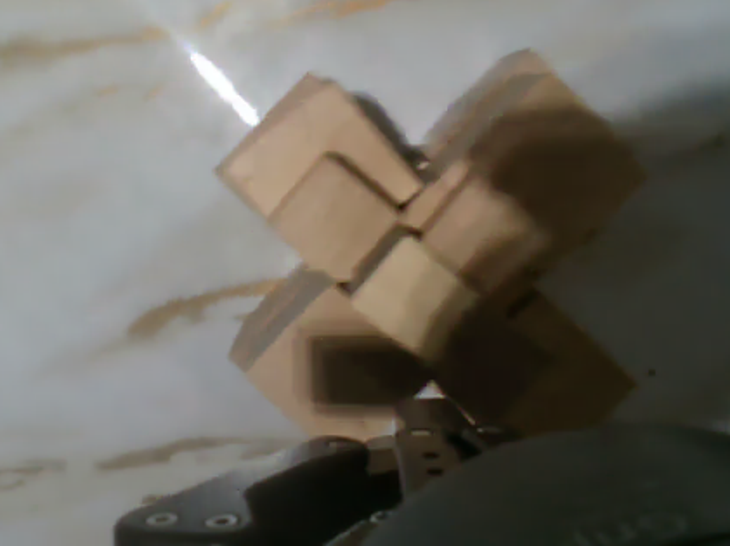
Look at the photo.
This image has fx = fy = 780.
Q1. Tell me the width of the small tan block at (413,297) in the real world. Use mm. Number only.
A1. 31

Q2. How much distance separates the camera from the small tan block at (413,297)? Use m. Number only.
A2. 0.245

